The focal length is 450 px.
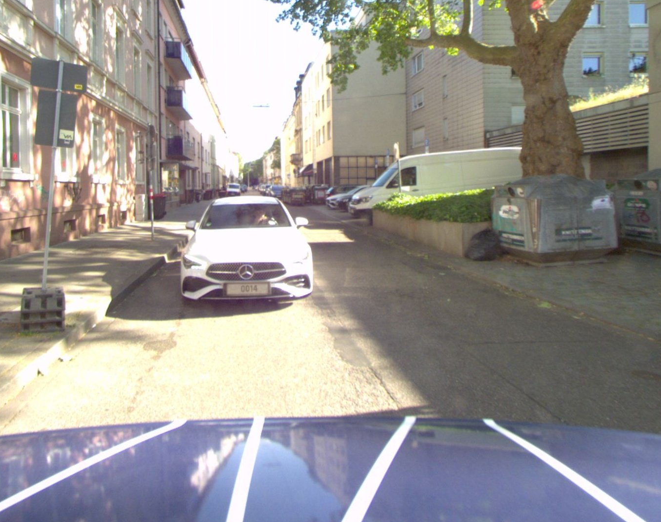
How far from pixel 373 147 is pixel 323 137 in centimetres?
592

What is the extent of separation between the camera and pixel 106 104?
12827 mm

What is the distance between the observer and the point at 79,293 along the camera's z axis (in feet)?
21.0

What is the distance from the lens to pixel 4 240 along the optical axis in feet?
24.9

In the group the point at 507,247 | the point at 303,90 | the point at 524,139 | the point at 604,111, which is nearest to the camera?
the point at 507,247

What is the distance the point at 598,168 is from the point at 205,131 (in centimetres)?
3599

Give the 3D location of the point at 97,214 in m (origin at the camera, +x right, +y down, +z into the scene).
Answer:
(-7.12, -1.36, 12.62)

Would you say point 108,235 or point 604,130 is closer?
point 108,235

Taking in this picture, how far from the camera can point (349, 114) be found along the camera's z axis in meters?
35.4

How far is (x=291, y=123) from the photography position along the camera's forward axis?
69.8 m

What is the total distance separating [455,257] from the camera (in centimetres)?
1032

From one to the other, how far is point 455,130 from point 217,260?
84.3 feet

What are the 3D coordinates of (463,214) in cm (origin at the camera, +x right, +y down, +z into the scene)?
(283, -108, 1045)

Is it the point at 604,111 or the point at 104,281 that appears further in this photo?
the point at 604,111

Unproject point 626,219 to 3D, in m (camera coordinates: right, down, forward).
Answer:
(5.72, -0.91, 9.88)

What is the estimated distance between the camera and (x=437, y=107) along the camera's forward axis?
30587 millimetres

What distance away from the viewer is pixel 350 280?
326 inches

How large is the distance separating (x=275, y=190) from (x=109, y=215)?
3490cm

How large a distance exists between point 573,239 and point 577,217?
400mm

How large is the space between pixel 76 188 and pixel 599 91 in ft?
87.8

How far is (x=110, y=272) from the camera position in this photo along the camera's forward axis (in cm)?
791

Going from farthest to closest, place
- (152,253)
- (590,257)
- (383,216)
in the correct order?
(383,216)
(152,253)
(590,257)

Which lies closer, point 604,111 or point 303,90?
point 604,111
